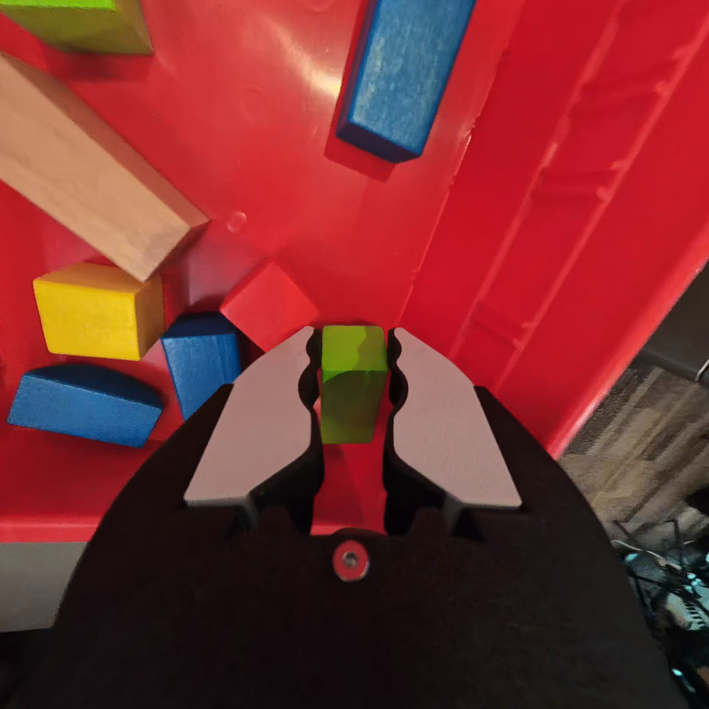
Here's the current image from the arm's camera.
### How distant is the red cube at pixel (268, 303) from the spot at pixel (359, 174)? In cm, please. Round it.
7

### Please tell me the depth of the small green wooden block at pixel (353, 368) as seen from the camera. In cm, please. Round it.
12

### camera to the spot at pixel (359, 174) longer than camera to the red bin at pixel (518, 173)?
Yep.

